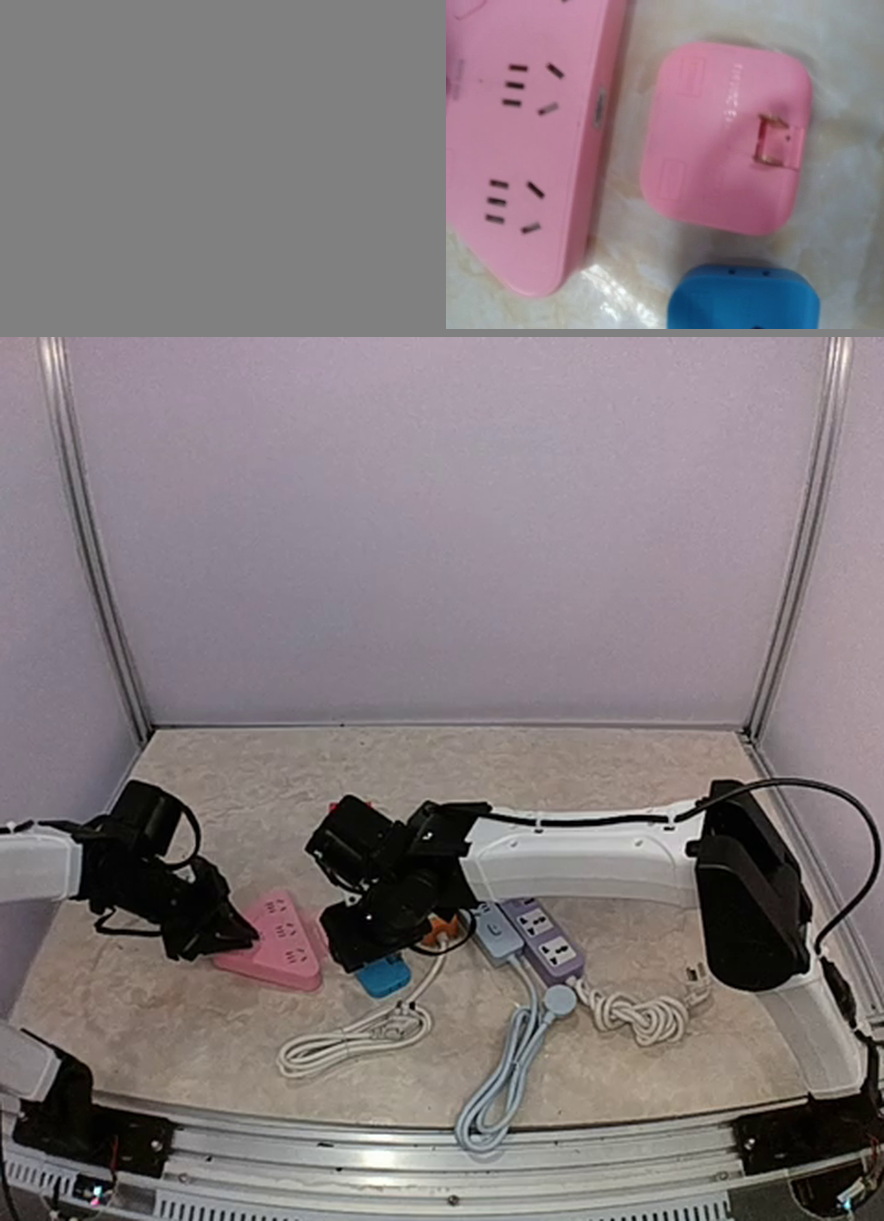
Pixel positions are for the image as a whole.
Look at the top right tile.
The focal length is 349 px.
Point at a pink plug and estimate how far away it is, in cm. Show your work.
Pixel: (727, 137)
Endpoints: (710, 226), (742, 47)
Size in the image = √((742 − 710)² + (226 − 47)²) = 182 px
True size ≈ 6.4 cm
Depth = focal length × true size ÷ size in the image = 349 × 6.4 ÷ 182 = 12.3 cm
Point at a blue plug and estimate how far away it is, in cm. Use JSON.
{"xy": [747, 298], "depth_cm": 11.5}
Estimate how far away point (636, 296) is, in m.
0.141
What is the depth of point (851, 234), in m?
0.124
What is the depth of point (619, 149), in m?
0.144
